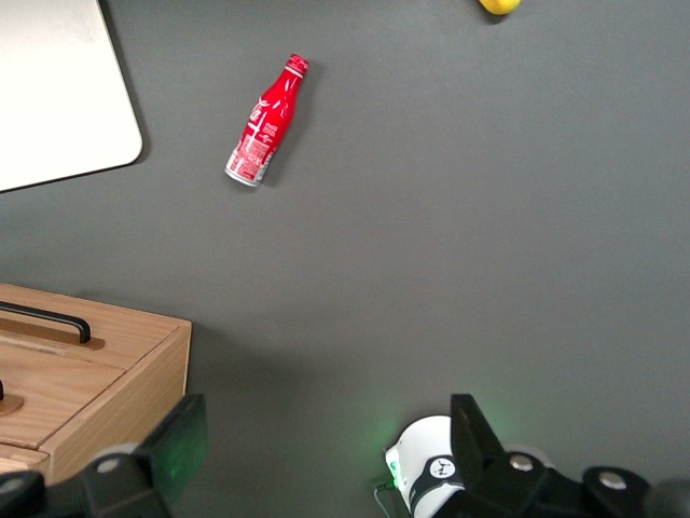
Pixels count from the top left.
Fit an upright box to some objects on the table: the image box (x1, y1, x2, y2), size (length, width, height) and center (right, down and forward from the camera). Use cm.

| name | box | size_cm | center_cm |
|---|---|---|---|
| red bottle | [225, 54, 308, 187] | [18.4, 5.0, 5.9] | [-10.1, -19.3, 58.4] |

